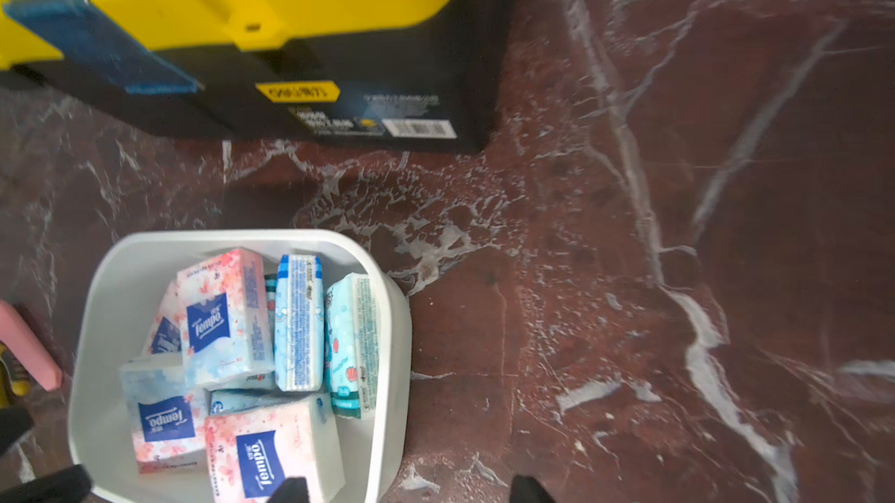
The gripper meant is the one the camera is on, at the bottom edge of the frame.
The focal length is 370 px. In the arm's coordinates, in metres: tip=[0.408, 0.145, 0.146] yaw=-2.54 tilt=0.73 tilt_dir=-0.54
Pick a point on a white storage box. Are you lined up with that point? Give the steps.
White storage box: at (172, 498)
Where the gripper would land if it went straight down: (487, 421)
Error right in the picture ≈ -0.188 m
Error up in the picture ≈ -0.047 m
Picture right, in the arm's axes = (cos(yaw), sin(yaw)) = (cos(-2.54), sin(-2.54)) = (-0.824, -0.566)
Picture up, in the arm's axes = (-sin(yaw), cos(yaw)) = (0.566, -0.824)
Move = error right × picture right + error up × picture up = -0.188 × (-0.824, -0.566) + (-0.047) × (0.566, -0.824) = (0.128, 0.145) m
Target = tip + move = (0.408, 0.145) + (0.128, 0.145) = (0.536, 0.290) m
Distance to move = √(0.128² + 0.145²) = 0.193 m
Lined up (within 0.02 m)? 0.193 ≥ 0.02, so no
